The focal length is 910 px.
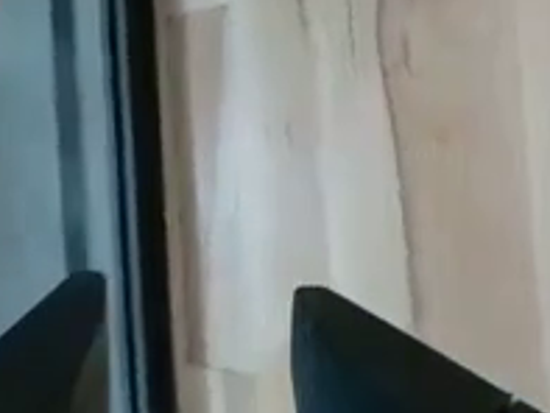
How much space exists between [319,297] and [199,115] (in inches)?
13.17

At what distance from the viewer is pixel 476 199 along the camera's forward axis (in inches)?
13.72

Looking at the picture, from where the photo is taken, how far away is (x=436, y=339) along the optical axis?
0.361 meters

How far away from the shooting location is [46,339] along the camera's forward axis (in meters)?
0.086

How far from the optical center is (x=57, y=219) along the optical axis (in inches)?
72.50

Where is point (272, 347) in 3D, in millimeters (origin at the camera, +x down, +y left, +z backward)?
(62, 3, -412)

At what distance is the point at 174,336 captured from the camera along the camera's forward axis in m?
0.451

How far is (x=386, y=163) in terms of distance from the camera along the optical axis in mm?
371

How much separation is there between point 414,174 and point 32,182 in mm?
1627

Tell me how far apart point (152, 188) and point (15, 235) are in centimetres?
156.9

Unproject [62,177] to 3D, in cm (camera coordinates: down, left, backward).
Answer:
(-6.0, 43.9, -182.2)

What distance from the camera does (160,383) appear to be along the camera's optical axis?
449 millimetres

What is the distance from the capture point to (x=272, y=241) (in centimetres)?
40.9

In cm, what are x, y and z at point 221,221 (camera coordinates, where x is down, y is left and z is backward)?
(0.7, 2.6, -42.8)

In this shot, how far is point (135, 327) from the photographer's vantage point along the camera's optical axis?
0.450 m

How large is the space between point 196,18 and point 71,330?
0.359m

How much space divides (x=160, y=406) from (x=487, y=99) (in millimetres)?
218

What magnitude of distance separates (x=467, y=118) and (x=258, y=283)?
0.123m
